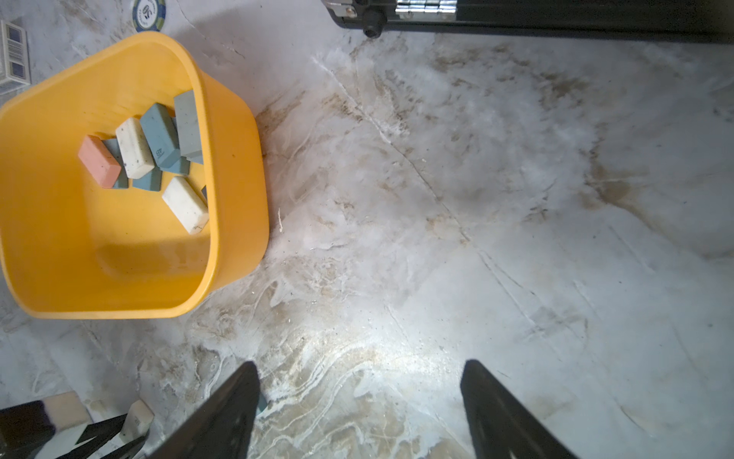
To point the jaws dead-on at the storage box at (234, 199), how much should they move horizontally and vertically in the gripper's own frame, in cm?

Left: 8.1 centimetres and up: 3.1 centimetres

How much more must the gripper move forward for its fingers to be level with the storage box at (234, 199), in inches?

3.5 inches

